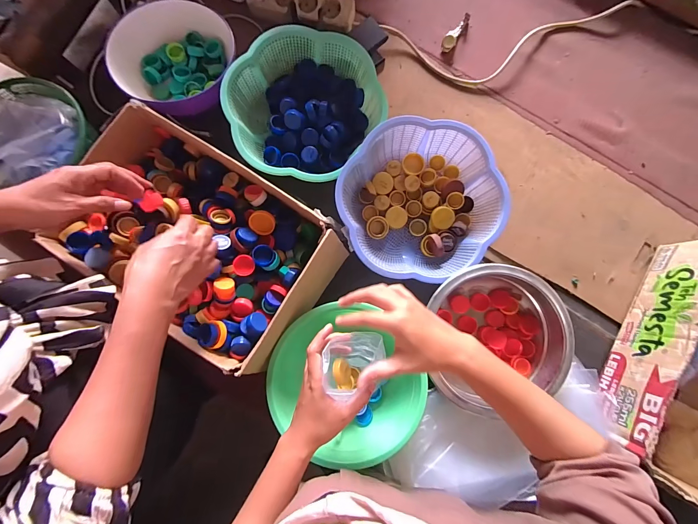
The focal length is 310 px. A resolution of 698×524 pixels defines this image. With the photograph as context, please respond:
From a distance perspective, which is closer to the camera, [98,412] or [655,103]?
[98,412]

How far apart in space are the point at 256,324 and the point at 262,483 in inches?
7.70

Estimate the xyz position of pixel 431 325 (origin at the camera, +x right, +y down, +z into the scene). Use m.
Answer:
(0.087, 0.067, 0.331)

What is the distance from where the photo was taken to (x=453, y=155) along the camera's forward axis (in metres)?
0.556

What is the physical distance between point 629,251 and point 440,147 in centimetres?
39.7

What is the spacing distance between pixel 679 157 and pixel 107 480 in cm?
96.9

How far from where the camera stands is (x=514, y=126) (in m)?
0.599

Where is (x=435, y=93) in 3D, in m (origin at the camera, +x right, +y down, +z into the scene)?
(0.168, -0.327, 0.610)

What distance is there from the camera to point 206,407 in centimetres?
54.5

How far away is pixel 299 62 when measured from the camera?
0.569m

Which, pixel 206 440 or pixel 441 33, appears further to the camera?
pixel 441 33

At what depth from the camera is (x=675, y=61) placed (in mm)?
615

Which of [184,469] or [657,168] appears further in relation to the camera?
[657,168]

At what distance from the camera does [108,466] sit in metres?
0.271

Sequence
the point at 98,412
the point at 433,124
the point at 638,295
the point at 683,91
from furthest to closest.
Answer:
the point at 683,91 > the point at 638,295 > the point at 433,124 > the point at 98,412

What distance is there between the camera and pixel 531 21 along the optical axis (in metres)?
0.611

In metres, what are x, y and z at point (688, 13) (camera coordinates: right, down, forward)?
(0.643, -0.470, 0.595)

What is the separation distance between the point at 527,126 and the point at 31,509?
81.6 cm

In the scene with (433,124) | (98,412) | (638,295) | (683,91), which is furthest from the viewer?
(683,91)

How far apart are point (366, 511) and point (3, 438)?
29.8 centimetres

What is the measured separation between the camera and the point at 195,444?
52.4 cm

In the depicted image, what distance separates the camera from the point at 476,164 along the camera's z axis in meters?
0.520

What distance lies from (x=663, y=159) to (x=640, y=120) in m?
0.085
